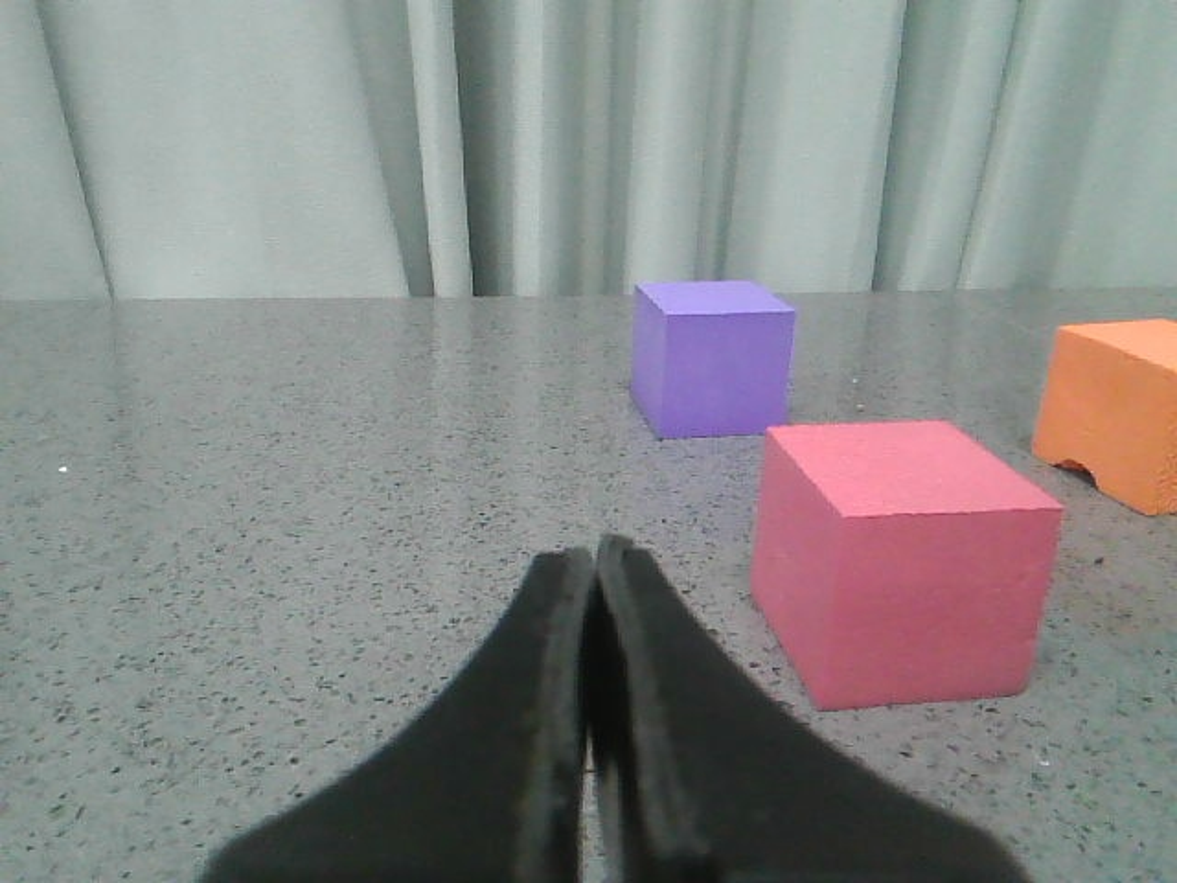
Q: Which direction, as seen by the camera, would carry the orange block at (1109, 400) away from the purple cube at (712, 341) rather than toward it: right or left?
(1) left
(2) right
A: (2) right
Q: If depth keying removed only the more distant of the pink-red block at (905, 550) and the purple cube at (712, 341), would the purple cube at (712, 341) stay in the picture?
(1) yes
(2) no
A: (2) no
Q: If you reflected this image in a mirror held along its bottom edge, would the reflection show the pink-red block at (905, 550) to the left or right of the orange block at (1109, 400)?
(1) left
(2) right
A: (1) left
Q: If a tool sweeps the pink-red block at (905, 550) rightward in the camera image, does the pink-red block at (905, 550) get closer to the purple cube at (712, 341)?
(1) yes
(2) no
A: (2) no
Q: With y measured upward from the image's bottom edge, is the y of the orange block at (1109, 400) greater than the y of the pink-red block at (905, 550)?
(1) yes
(2) no
A: (1) yes
Q: To crop the pink-red block at (905, 550) out of the photo while keeping the orange block at (1109, 400), which edge should you trim from: bottom or top?
(1) bottom
(2) top
A: (1) bottom
